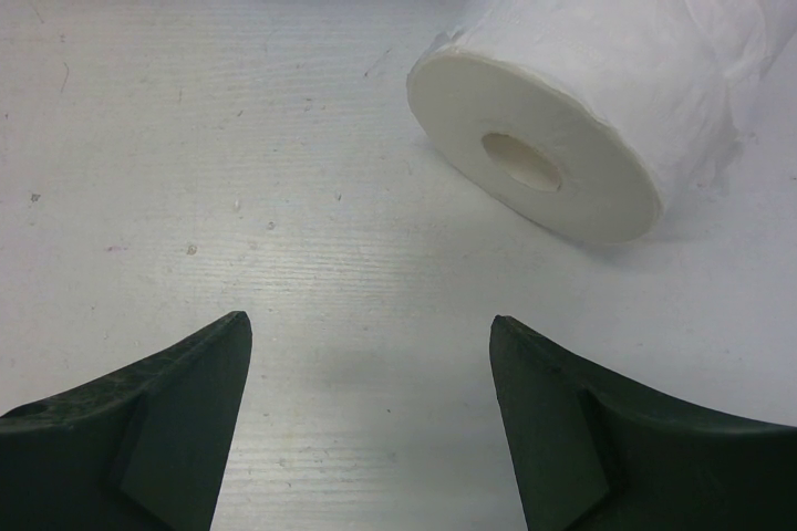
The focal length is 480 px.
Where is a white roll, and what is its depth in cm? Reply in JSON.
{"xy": [582, 99], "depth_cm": 13.6}
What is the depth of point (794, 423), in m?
0.221
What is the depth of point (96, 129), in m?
0.260
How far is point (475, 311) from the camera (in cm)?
23.6
